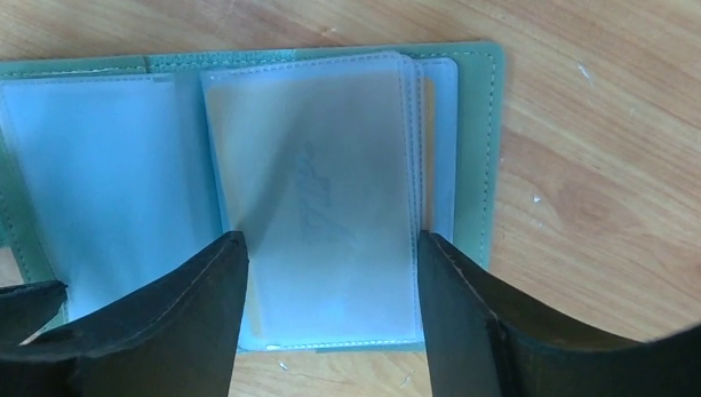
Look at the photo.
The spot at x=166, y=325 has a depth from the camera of 8.0 cm.
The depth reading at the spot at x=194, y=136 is 14.6 cm.
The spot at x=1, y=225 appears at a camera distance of 15.5 cm.
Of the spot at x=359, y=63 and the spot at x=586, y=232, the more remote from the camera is the spot at x=586, y=232.
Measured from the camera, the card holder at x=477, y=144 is 15.0 cm away.
